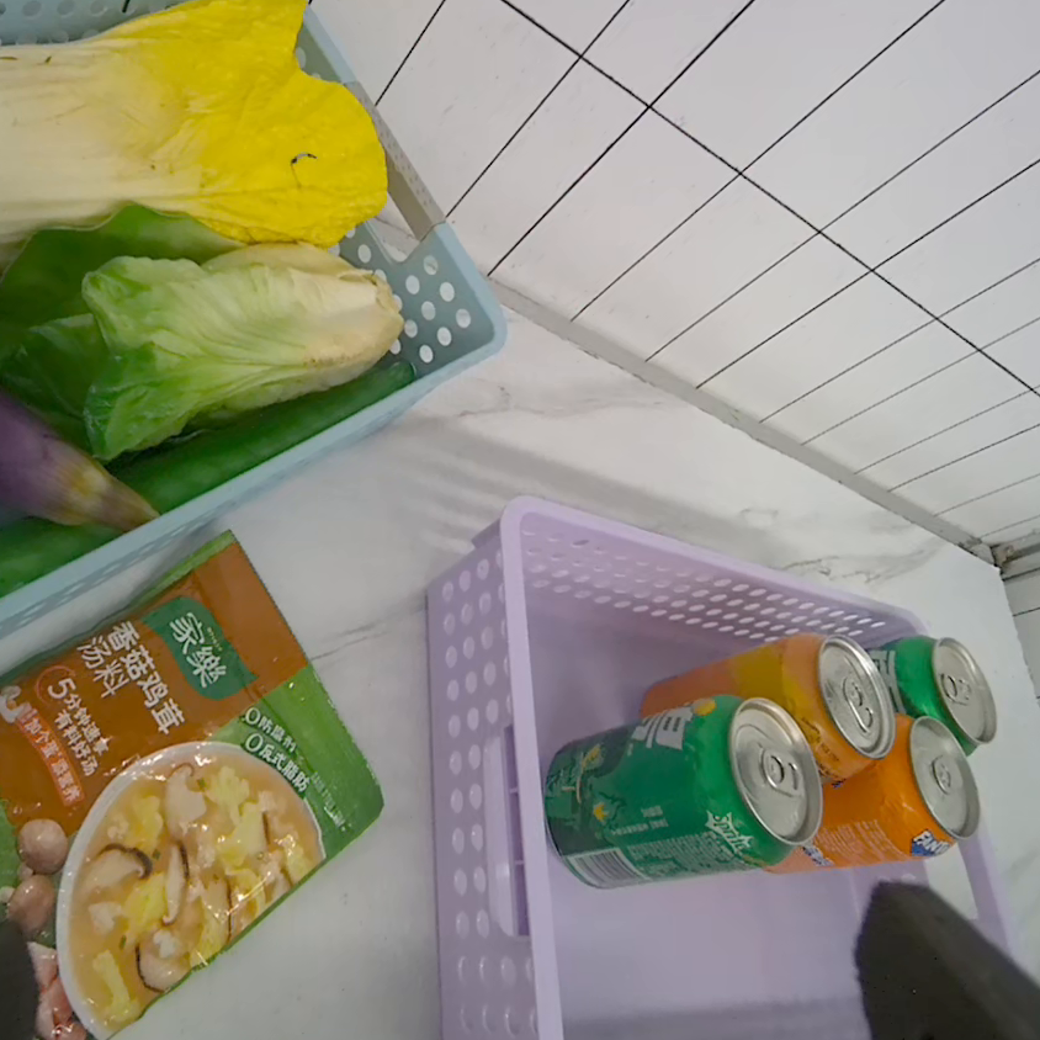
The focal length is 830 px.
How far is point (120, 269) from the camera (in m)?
0.288
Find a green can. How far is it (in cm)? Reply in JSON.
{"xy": [682, 792], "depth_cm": 33.2}
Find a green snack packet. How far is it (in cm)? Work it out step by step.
Pixel: (131, 792)
Endpoints: (41, 658), (231, 943)
Span in the image = sqrt((231 - 41)**2 + (943 - 658)**2) = 343 px
Physical span ~ 11.9 cm
Depth = focal length * physical span / span in the image = 830 * 11.9 / 343 = 28.8 cm
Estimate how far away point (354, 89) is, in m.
0.419
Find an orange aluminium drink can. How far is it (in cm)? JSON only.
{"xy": [813, 674], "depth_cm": 38.1}
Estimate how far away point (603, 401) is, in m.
0.568
